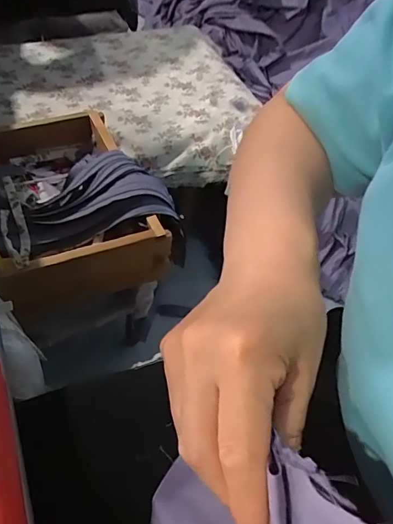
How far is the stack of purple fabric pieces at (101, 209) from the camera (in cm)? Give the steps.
Edges: (24, 215), (167, 187)
True size: about 22.0 cm
Size in pixels = sqrt((167 - 24)^2 + (215 - 187)^2) = 146 px
Focal length: about 430 px
Depth = focal length * true size / size in pixels = 430 * 22.0 / 146 = 64.8 cm
